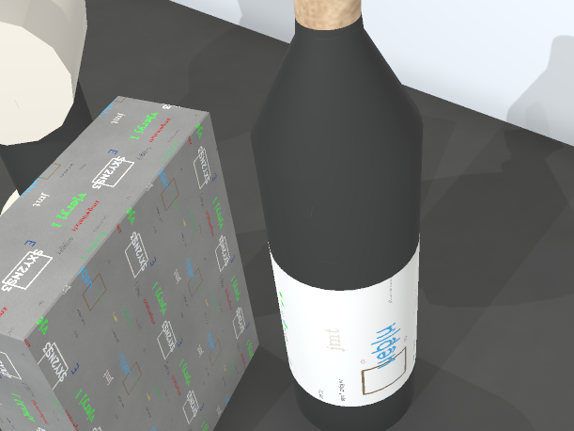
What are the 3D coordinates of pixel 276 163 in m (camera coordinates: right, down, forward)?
(-0.005, -0.025, 0.350)

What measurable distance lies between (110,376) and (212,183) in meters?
0.126

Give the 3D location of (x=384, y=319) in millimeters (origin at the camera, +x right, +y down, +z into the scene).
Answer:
(56, 60, 418)

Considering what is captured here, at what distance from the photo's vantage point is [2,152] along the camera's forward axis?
0.586 m

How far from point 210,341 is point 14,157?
0.747ft

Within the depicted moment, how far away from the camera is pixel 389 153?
0.342 meters

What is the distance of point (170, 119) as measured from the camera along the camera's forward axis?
0.413 metres

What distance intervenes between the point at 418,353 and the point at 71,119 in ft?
1.050

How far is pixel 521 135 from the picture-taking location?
0.715m

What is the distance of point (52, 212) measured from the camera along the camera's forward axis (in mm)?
365

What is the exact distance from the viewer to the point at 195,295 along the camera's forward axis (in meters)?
0.447

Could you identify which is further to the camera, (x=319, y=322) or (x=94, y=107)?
(x=94, y=107)

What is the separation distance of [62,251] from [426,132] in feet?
1.549

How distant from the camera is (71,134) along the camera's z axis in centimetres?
57.7

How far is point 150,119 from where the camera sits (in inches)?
16.34

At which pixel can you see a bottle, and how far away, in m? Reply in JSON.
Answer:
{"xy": [342, 217], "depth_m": 0.356}
